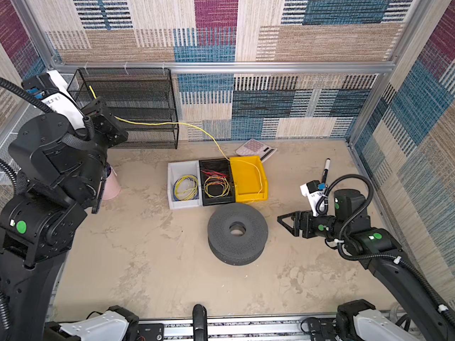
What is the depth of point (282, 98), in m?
1.119
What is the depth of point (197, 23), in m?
0.869
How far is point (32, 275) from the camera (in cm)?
32.3
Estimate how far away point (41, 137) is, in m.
0.302
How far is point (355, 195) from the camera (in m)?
0.603
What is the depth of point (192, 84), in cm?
105.9
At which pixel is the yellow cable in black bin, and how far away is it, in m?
(214, 179), 1.062 m
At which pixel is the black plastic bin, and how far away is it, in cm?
(216, 175), 101.1 cm
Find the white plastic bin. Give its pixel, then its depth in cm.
(175, 169), 107.1 cm
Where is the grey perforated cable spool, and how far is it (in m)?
(238, 233), 0.934 m
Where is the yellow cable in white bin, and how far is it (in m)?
(189, 194), 1.014 m
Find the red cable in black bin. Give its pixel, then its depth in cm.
(213, 173), 101.6 cm
